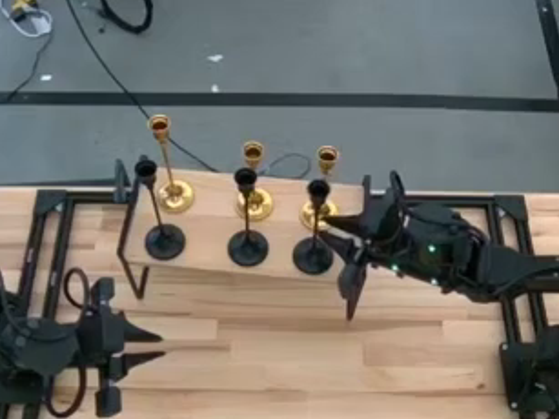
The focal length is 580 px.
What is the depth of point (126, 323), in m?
0.77
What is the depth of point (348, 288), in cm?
82.4
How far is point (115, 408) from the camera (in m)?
0.72
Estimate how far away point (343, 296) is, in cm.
85.7
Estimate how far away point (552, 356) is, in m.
0.89
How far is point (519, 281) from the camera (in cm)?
75.9
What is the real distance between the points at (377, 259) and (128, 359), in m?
0.38
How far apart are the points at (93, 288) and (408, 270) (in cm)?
43.9
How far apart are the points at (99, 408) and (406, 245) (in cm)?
47.1
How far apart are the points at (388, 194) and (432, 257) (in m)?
0.15
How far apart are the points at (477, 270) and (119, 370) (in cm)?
49.4
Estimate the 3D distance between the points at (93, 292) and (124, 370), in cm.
11.6
